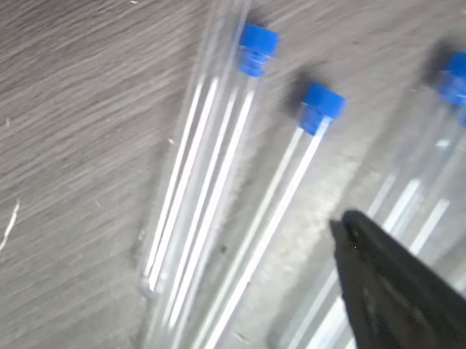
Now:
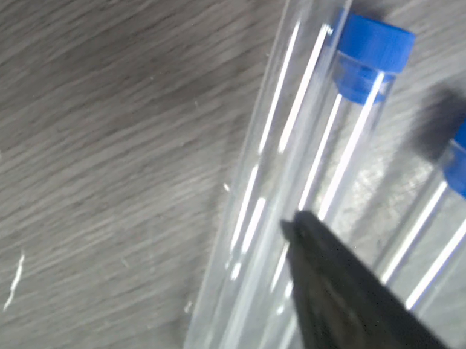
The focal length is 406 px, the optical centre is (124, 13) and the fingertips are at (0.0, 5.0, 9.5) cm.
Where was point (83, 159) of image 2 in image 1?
[72, 124]
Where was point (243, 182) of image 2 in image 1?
[181, 138]
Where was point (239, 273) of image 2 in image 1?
[178, 207]
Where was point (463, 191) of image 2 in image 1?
[310, 130]
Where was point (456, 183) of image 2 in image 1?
[306, 126]
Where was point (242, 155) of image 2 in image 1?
[180, 118]
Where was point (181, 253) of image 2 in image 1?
[138, 193]
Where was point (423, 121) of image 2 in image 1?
[287, 93]
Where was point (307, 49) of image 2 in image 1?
[221, 46]
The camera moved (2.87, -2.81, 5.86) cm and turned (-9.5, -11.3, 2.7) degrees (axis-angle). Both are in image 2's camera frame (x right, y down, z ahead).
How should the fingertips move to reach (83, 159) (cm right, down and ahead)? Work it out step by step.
In image 1: (72, 124)
Lens distortion: small
Without the rotation = (72, 124) rotated by (9.5, 11.3, -2.7) degrees = (156, 54)
Parallax in y = 54 - 159 = -105 px
Pixels from centre = 54 - 13 = 41 px
Depth = (focal length · move down - pixels from centre · move ahead) / parallax = (406 · (-2.81) - 41 · 5.86) / (-105) = (-1140.86 - 240.26) / (-105) = -1381.12 / (-105) = 13.2 cm
Right of the camera ≈ -1.3 cm
Down from the camera ≈ 4.4 cm
From the fingertips = (right, down, depth) - fingertips = (-1.3, 4.4, 13.2) - (0.0, 5.0, 9.5) = (-1.3, -0.6, 3.7) cm
Between the fingers? no
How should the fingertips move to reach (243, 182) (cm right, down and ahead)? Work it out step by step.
In image 1: (181, 138)
Lens distortion: small
Without the rotation = (181, 138) rotated by (9.5, 11.3, -2.7) degrees = (267, 67)
Parallax in y = 67 - 182 = -115 px
Pixels from centre = 67 - 13 = 54 px
Depth = (focal length · move down - pixels from centre · move ahead) / parallax = (406 · (-2.81) - 54 · 5.86) / (-115) = (-1140.86 - 316.44) / (-115) = -1457.3 / (-115) = 12.7 cm
Right of the camera ≈ 3.8 cm
Down from the camera ≈ 5.0 cm
From the fingertips = (right, down, depth) - fingertips = (3.8, 5.0, 12.7) - (0.0, 5.0, 9.5) = (3.8, 0.0, 3.2) cm
Between the fingers? no
